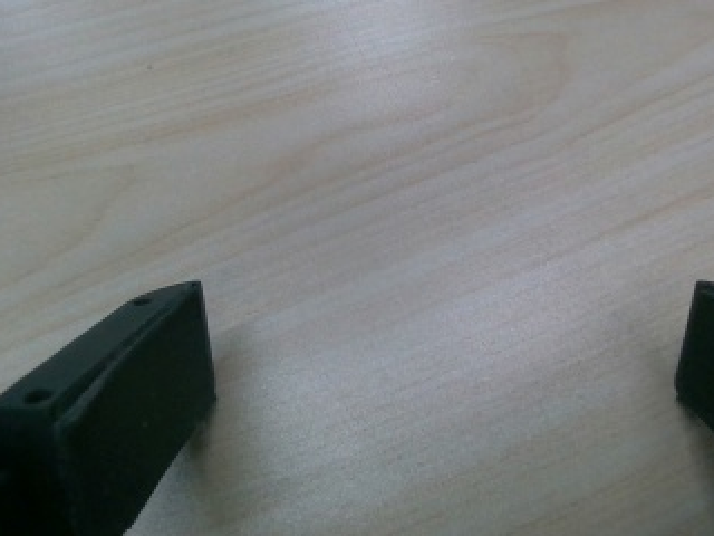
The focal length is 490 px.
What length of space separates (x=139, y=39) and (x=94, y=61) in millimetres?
15

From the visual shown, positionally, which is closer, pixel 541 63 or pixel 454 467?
pixel 454 467

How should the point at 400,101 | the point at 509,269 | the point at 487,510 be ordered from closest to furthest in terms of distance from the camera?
the point at 487,510 → the point at 509,269 → the point at 400,101

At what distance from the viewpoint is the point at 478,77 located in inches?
5.49

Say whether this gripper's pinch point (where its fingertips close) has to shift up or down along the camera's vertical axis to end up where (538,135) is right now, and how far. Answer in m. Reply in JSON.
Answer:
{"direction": "up", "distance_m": 0.044}

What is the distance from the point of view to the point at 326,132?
0.133 meters

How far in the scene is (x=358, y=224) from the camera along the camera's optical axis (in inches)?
4.71

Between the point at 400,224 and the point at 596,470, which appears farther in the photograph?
the point at 400,224

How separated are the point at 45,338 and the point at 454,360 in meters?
0.090

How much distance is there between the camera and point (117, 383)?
66mm

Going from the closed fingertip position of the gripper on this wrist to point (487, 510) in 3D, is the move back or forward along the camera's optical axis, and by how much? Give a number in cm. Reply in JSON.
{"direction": "back", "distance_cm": 2.2}

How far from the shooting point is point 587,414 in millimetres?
96

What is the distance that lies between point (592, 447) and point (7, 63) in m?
0.190

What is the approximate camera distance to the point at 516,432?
9.6 centimetres

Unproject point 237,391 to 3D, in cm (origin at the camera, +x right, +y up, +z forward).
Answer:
(-2.5, -2.6, 10.4)

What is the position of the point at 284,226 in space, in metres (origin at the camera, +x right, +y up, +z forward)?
(-0.017, 0.010, 0.121)

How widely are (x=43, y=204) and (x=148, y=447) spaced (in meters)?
0.086

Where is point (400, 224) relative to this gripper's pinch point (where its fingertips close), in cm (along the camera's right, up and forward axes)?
(-0.8, 1.8, 0.6)

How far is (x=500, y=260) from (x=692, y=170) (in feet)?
0.195

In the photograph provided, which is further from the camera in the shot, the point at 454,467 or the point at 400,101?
the point at 400,101

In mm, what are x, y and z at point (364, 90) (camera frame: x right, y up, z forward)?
(3, 51, 140)

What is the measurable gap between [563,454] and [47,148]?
14.9cm

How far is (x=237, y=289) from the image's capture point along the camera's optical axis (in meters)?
0.114

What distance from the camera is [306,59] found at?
0.482 ft

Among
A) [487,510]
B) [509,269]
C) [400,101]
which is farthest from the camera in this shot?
[400,101]

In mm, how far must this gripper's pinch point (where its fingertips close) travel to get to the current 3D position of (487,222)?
24

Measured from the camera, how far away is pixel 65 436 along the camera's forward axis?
0.190ft
